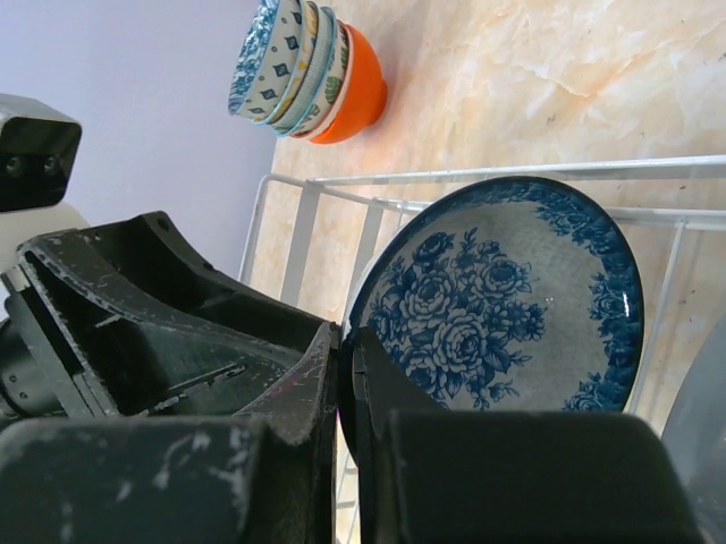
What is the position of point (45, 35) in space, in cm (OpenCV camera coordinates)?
(-44.7, -33.9, 62.1)

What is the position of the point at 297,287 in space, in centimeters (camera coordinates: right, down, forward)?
(-4.7, 0.8, 32.0)

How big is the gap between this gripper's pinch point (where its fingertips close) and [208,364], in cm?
6.3

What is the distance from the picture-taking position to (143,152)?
70.6 centimetres

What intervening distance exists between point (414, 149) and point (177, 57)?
52.0cm

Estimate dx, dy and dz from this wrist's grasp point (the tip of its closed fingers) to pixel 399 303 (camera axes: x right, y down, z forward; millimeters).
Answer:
(16, -11, 1)

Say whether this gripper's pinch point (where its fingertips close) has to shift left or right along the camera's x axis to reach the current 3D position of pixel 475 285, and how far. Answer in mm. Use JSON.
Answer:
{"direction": "right", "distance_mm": 45}

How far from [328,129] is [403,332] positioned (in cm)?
30.7

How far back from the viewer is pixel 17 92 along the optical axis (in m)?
0.619

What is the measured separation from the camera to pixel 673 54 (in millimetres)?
211

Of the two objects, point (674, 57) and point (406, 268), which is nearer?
point (406, 268)

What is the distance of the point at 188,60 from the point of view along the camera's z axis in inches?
27.97

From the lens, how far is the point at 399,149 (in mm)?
409

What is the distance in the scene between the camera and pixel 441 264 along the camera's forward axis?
0.511 feet

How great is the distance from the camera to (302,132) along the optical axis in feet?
1.371

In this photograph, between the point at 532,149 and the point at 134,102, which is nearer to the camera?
the point at 532,149

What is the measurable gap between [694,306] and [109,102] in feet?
2.519

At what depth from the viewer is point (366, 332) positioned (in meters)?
0.134

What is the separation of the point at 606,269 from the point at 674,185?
0.083 metres

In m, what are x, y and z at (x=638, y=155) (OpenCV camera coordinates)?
(0.137, -0.060, 0.219)

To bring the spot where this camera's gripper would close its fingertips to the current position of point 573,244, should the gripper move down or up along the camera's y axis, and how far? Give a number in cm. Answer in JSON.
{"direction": "up", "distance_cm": 3.1}

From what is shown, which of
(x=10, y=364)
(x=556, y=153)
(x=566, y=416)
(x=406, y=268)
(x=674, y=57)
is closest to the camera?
(x=566, y=416)

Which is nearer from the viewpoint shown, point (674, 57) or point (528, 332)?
point (528, 332)

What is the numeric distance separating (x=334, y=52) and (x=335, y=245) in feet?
0.653

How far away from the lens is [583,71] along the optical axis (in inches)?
9.93

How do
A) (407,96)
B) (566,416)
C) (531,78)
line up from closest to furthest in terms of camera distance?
(566,416), (531,78), (407,96)

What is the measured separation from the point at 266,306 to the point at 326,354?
103 mm
